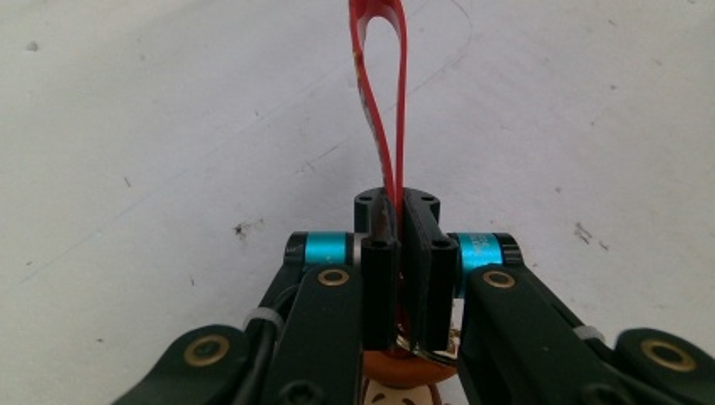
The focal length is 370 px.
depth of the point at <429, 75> roughly 18.4cm
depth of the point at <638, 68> roughly 18.8cm
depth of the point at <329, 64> roughly 18.6cm
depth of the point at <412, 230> roughly 9.1cm
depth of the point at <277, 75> roughly 18.3cm
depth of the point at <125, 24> roughly 19.5cm
